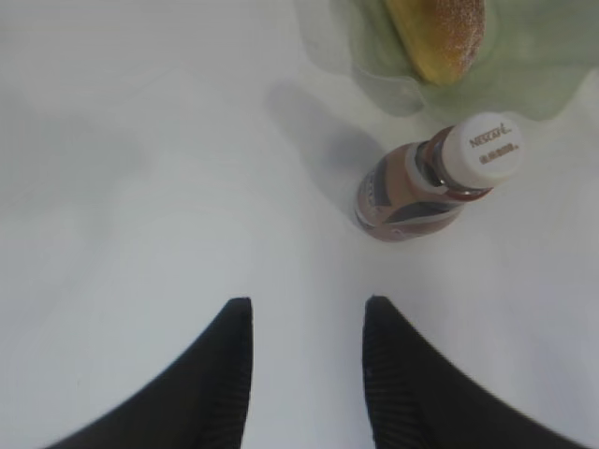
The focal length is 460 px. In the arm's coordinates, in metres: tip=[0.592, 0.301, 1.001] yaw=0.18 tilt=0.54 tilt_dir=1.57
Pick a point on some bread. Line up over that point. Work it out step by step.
Bread: at (442, 32)
Going straight down, the gripper lands at: (272, 299)
Gap right in the image ≈ 0.114 m
Gap up in the image ≈ 0.187 m
Image right, in the arm's axes = (cos(yaw), sin(yaw)) = (cos(0.18), sin(0.18)) = (0.984, 0.179)
Image up, in the arm's axes = (-sin(yaw), cos(yaw)) = (-0.179, 0.984)
Move = gap right × image right + gap up × image up = 0.114 × (0.984, 0.179) + 0.187 × (-0.179, 0.984) = (0.079, 0.204) m
Goal = tip + move = (0.592, 0.301) + (0.079, 0.204) = (0.671, 0.505) m
Length of the move = √(0.079² + 0.204²) = 0.219 m
Lined up before the move (within 0.02 m)? 0.219 ≥ 0.02, so no
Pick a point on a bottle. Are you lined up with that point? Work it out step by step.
Bottle: at (416, 191)
Going straight down, the gripper lands at: (272, 299)
Gap right in the image ≈ 0.072 m
Gap up in the image ≈ 0.062 m
Image right, in the arm's axes = (cos(yaw), sin(yaw)) = (cos(0.18), sin(0.18)) = (0.984, 0.179)
Image up, in the arm's axes = (-sin(yaw), cos(yaw)) = (-0.179, 0.984)
Move = gap right × image right + gap up × image up = 0.072 × (0.984, 0.179) + 0.062 × (-0.179, 0.984) = (0.060, 0.074) m
Goal = tip + move = (0.592, 0.301) + (0.060, 0.074) = (0.652, 0.375) m
Length of the move = √(0.060² + 0.074²) = 0.095 m
Lined up (within 0.02 m)? 0.095 ≥ 0.02, so no
